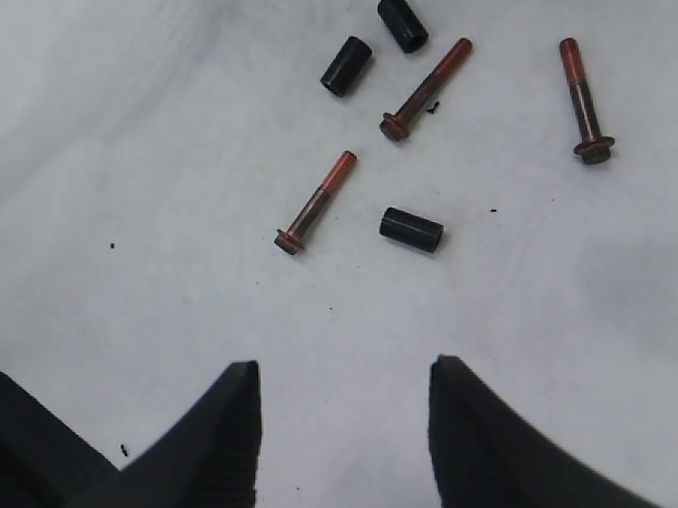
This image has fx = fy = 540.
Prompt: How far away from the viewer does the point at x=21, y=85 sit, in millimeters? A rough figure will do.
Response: 424 mm

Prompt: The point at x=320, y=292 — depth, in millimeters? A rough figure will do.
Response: 346 mm

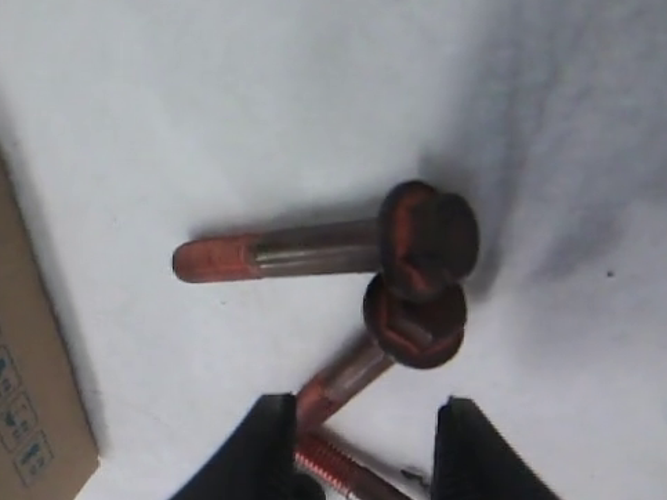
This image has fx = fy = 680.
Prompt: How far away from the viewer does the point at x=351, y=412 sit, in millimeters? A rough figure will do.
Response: 180 mm

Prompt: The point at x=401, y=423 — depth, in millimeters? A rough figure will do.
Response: 172 mm

